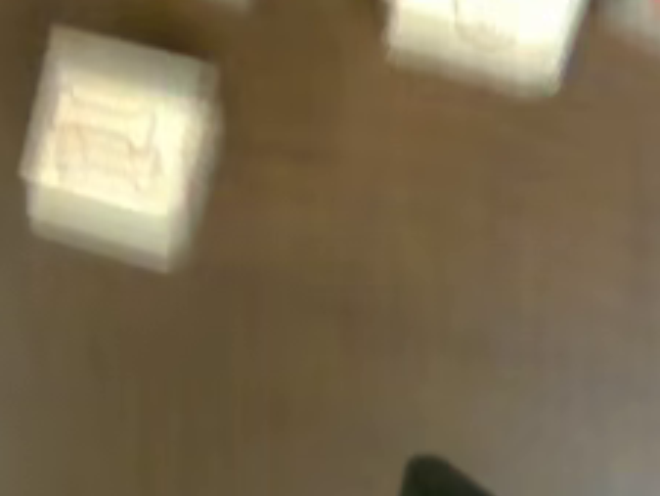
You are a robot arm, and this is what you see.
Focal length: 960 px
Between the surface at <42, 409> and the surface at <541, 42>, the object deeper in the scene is the surface at <42, 409>.
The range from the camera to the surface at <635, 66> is 21 cm.
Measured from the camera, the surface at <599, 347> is 22 cm away.
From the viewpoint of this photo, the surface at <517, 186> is 21 cm away.
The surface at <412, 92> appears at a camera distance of 21 cm.
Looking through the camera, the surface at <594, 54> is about 21 cm away.
